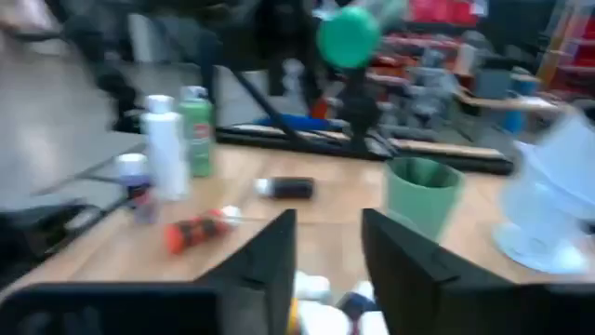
**If the image were displayed upside down on a monitor, which of the tall white bottle at (162, 120) or the green cup would a viewer see further up the screen?
[1] the green cup [2] the tall white bottle**
1

**Measured horizontally, which is nearer the left border of the photo: the tall white bottle at (162, 120) or the green cup?
[1] the green cup [2] the tall white bottle**
2

**Sorting the image centre and the small purple bottle at (131, 162) by x descending, which comes first, the centre or the object?
[1] the object [2] the centre**
2

**Suppose two copies of the small purple bottle at (131, 162) slid sideways at the same speed in opposite directions. Which way, left or right, is the one that exits the photo last going?
[1] right [2] left**
1

**Imagine looking back at the camera from the far side of the scene. Would the green cup be on your right or left compared to the tall white bottle at (162, 120)?
[1] right [2] left**
2

